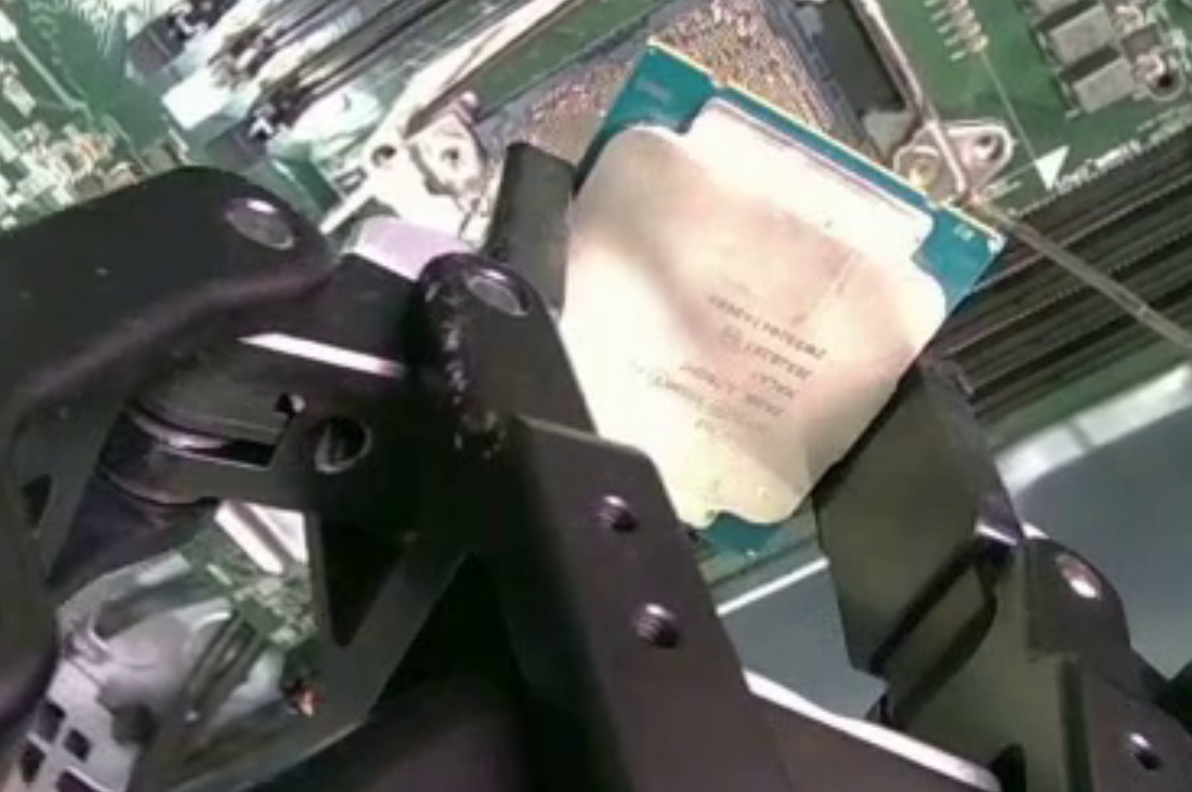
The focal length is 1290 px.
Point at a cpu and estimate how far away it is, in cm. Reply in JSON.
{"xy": [758, 313], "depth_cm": 14.3}
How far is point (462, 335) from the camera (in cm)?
10.3
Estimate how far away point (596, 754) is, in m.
0.067
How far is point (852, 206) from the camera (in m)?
0.138
